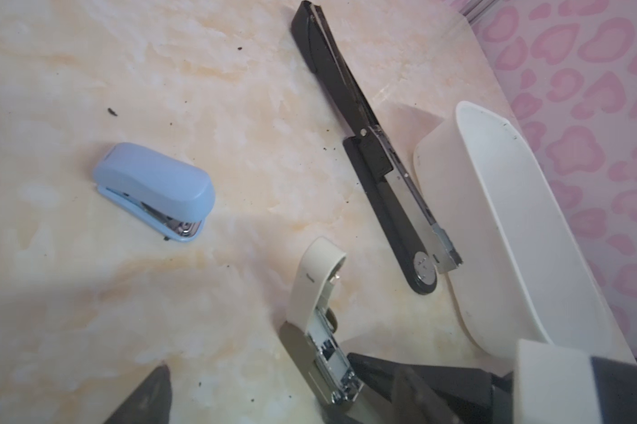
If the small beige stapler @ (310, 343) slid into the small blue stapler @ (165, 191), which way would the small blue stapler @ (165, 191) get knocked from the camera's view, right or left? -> left
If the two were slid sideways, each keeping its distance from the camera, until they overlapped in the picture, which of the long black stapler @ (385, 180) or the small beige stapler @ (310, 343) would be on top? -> the small beige stapler
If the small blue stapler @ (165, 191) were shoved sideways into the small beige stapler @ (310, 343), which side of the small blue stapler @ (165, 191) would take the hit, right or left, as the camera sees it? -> right
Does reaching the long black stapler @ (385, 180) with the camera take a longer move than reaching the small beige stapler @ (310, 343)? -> yes
